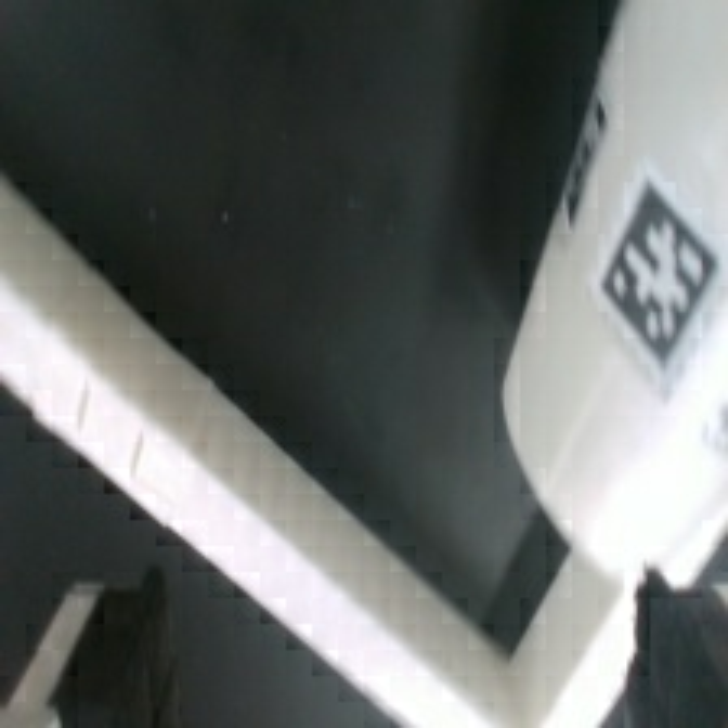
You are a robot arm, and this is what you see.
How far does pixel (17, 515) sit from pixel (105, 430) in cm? 8.1
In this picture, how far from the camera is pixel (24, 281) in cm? 17.1
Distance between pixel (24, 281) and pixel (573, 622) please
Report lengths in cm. 21.7
